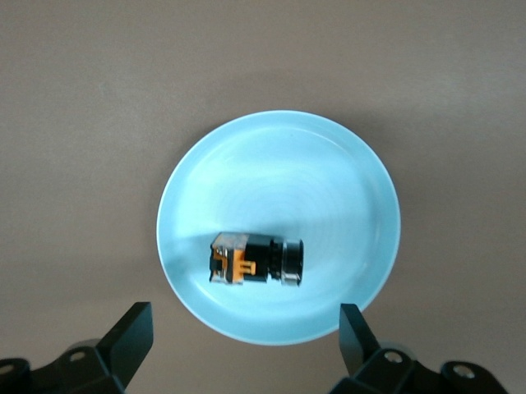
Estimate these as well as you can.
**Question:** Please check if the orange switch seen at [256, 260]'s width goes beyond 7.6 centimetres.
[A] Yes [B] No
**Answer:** [B] No

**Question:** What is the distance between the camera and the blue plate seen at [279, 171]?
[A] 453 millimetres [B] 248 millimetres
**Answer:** [B] 248 millimetres

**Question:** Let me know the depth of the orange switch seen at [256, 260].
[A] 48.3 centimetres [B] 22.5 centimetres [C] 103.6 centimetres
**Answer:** [B] 22.5 centimetres

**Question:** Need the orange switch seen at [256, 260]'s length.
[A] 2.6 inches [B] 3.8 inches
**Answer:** [A] 2.6 inches

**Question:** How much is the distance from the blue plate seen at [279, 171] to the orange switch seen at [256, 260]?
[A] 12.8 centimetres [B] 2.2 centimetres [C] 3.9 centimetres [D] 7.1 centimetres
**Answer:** [D] 7.1 centimetres

